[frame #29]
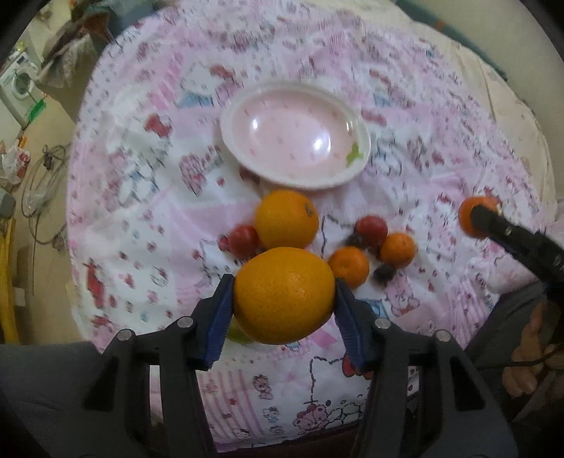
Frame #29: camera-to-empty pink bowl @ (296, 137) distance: 0.280 metres
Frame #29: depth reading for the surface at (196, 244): 0.201 metres
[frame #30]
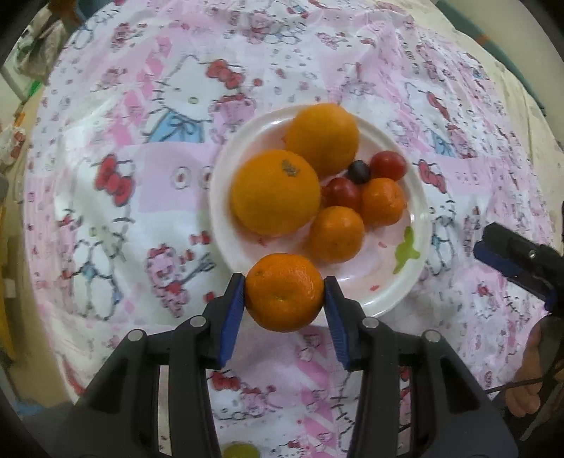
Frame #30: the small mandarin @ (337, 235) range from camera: 0.145 metres
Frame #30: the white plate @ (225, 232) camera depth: 0.145 metres
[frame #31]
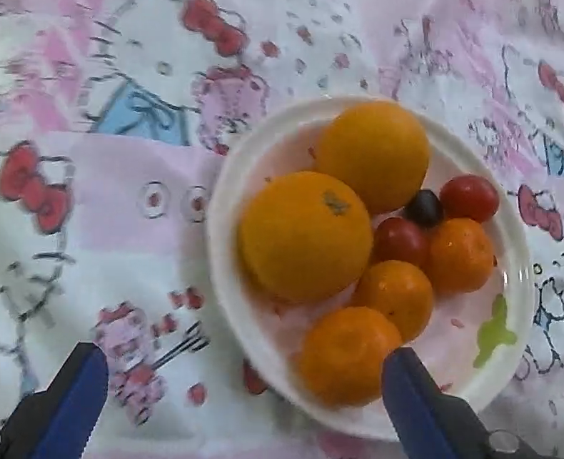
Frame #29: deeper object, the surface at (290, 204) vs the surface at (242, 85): the surface at (242, 85)
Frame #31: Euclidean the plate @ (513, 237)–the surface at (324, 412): 0.168 metres
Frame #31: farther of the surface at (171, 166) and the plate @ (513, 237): the plate @ (513, 237)
